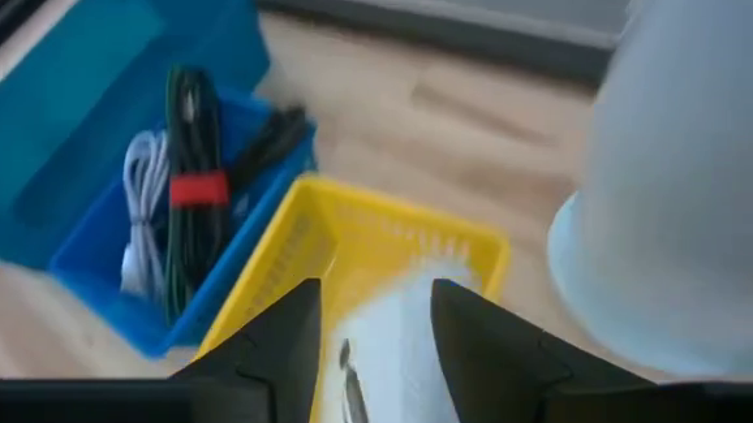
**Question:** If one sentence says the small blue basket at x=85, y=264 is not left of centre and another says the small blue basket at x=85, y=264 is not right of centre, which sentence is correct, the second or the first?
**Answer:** the second

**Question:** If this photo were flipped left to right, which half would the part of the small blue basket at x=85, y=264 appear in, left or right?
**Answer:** right

